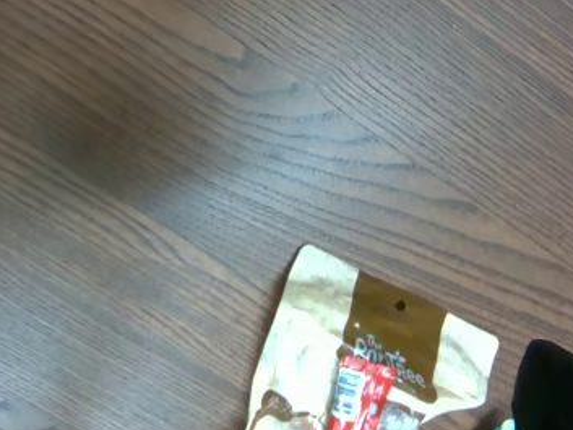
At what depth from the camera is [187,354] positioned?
359 millimetres

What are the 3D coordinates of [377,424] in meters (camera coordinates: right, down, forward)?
(0.056, 0.132, 0.352)

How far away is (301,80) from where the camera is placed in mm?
330

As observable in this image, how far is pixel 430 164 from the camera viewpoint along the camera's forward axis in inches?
14.17

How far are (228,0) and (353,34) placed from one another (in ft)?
0.263

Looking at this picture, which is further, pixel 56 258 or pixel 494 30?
pixel 494 30

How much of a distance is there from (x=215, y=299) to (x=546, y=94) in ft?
0.830

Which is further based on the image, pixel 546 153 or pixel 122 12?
pixel 546 153

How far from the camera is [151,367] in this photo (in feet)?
1.168

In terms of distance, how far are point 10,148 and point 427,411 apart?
1.023ft

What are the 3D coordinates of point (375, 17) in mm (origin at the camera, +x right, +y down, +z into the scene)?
(54, -122, 330)

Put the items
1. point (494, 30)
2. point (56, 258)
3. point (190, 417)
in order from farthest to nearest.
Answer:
point (190, 417) > point (494, 30) > point (56, 258)

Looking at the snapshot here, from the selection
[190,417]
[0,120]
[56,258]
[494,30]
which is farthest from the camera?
[190,417]

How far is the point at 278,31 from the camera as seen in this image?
0.320 meters

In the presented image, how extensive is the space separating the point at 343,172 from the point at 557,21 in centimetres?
16.4

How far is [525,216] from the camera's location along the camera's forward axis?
1.251 ft

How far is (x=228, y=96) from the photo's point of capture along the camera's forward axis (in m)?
0.324

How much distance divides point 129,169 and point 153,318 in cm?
10.2

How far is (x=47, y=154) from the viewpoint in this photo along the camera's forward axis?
12.19 inches

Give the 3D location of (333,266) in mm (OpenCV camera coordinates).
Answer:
(30, 34, 361)

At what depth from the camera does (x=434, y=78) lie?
0.347 metres

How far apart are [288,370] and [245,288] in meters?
0.059

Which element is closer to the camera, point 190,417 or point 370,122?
point 370,122
